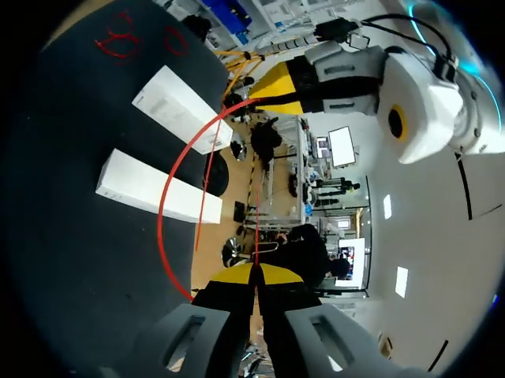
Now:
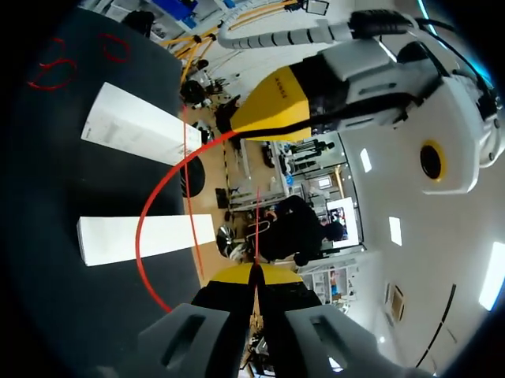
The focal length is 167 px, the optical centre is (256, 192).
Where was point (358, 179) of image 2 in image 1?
[376, 224]
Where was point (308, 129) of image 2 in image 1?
[297, 103]
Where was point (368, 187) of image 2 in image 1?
[384, 234]
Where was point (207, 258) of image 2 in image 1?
[209, 263]
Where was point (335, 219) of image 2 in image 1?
[344, 257]
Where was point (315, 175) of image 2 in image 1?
[335, 214]
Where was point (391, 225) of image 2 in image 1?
[398, 276]
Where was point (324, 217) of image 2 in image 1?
[334, 254]
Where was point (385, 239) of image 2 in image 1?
[389, 289]
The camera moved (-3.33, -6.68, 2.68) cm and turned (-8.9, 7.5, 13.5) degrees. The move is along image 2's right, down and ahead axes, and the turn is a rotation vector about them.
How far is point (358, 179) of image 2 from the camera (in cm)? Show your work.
Match in image 1: (376, 224)
Lens distortion: too large to triangulate
Estimated depth ~ 462.9 cm
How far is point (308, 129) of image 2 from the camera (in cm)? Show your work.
Match in image 1: (297, 103)
Lens distortion: too large to triangulate
Estimated depth ~ 9.9 cm
